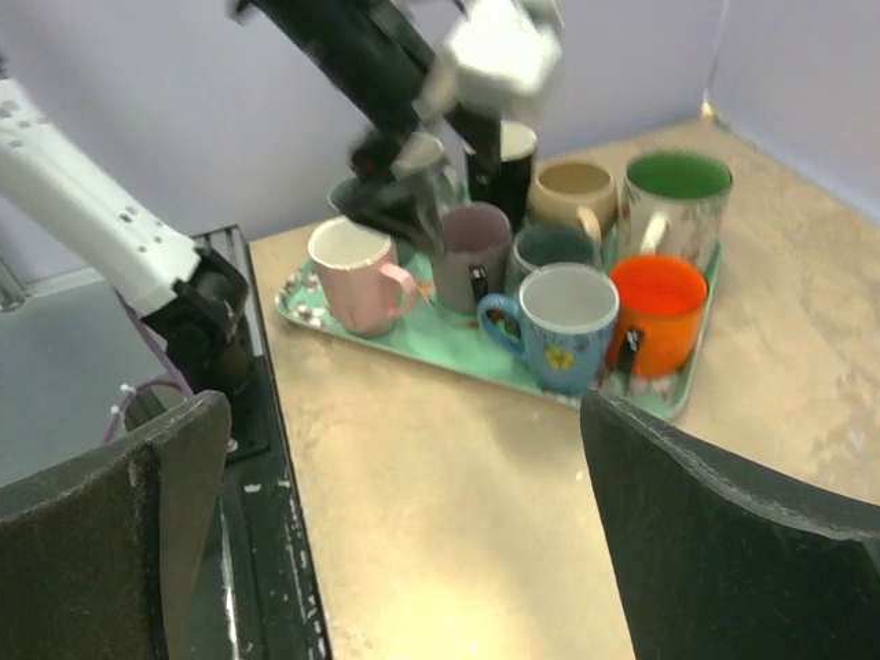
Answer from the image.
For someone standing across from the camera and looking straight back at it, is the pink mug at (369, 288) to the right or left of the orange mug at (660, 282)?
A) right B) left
A)
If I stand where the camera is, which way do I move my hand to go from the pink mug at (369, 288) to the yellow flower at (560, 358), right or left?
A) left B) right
B)
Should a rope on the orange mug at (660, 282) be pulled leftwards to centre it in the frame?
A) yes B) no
A)
